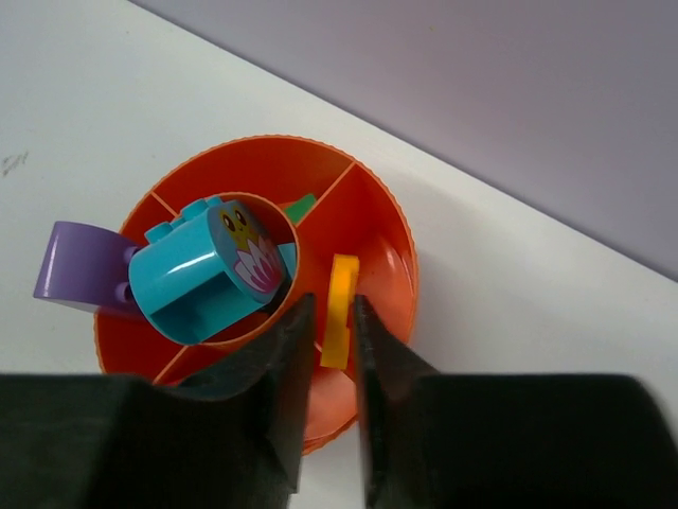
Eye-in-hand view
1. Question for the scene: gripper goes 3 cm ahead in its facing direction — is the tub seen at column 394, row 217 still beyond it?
yes
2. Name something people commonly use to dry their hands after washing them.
A towel
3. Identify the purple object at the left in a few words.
A purple toy block
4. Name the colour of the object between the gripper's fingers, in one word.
Yellow
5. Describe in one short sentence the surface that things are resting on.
Things are resting on a plain white surface.
